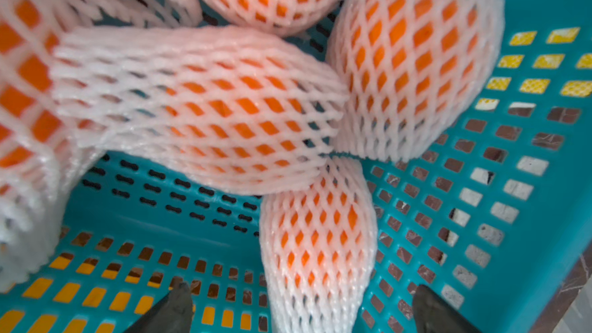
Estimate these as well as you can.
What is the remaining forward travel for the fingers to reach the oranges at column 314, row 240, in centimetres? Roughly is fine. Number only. 2
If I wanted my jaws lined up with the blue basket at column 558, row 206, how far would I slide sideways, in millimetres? 103 right
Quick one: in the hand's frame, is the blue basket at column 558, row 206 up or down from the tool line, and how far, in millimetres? 34 up
